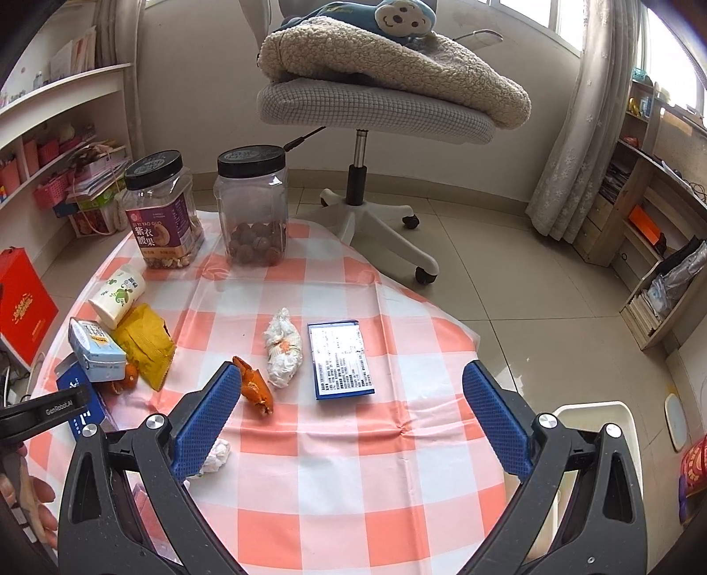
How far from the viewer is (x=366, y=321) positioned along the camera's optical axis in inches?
13.00

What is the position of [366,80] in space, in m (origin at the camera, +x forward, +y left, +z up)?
(0.361, -0.022, 0.351)

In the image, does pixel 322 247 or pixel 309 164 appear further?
pixel 309 164

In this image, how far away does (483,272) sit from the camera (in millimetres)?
876

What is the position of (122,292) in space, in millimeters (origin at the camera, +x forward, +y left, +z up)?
(261, 302, -4)

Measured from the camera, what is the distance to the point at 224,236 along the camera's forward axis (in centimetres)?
36.0

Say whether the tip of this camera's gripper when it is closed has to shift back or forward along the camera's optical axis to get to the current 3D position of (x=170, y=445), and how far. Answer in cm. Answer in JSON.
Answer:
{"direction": "back", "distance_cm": 7.1}

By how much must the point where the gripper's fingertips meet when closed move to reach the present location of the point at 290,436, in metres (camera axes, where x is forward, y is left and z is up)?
(0.092, 0.060, -0.099)

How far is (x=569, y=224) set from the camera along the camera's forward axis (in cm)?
103.7

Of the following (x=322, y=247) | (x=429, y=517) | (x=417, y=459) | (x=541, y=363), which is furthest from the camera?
(x=541, y=363)

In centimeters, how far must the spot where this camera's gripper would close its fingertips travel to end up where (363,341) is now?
18.3

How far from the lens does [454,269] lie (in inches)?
34.25

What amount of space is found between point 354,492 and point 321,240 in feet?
1.216

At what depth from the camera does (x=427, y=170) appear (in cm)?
116.8

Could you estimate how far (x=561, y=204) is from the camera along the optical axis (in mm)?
962

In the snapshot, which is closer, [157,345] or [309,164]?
[157,345]

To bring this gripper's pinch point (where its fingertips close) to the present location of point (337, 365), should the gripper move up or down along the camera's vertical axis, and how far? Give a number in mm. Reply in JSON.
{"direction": "down", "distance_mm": 40}

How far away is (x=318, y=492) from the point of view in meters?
0.187

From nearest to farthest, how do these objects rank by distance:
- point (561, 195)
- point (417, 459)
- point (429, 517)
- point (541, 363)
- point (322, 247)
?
point (429, 517) < point (417, 459) < point (322, 247) < point (541, 363) < point (561, 195)

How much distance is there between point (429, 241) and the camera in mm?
969

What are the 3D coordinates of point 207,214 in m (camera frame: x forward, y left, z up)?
(0.471, 0.290, 0.149)

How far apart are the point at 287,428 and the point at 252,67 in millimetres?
1217

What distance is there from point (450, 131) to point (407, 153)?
790mm

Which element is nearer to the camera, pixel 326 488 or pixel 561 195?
pixel 326 488

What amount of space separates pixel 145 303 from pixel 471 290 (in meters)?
0.830

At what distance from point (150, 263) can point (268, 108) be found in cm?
30.9

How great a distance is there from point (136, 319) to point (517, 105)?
0.759 m
